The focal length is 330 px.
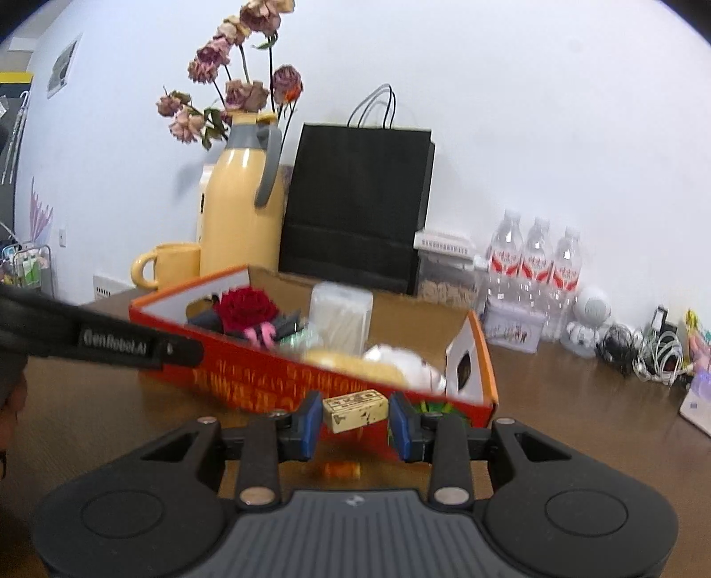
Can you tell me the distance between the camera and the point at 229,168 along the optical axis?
450 millimetres

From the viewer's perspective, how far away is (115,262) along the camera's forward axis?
95.6 cm

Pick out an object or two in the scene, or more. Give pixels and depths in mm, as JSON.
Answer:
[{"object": "small tan block", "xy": [353, 409], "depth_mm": 143}]

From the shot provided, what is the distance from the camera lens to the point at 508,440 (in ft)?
0.254

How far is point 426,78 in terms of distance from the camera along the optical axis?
534 millimetres

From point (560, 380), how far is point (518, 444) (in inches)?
16.74

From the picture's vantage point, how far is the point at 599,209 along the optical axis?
50.3 centimetres

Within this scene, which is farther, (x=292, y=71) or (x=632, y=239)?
(x=632, y=239)

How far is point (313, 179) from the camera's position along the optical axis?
56.5cm

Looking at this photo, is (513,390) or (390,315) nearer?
(513,390)

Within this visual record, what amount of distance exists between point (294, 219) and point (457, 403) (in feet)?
1.623

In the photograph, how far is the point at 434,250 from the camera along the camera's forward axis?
0.487m

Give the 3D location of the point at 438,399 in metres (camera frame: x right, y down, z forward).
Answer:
(0.053, 0.051, 0.206)

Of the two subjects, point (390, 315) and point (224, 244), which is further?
point (224, 244)

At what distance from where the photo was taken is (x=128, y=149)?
2.671 ft

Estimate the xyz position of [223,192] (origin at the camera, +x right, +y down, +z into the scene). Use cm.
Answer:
(-20.4, -19.8, 45.4)

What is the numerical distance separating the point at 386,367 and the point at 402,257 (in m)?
0.325

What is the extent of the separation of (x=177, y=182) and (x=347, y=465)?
0.907 m
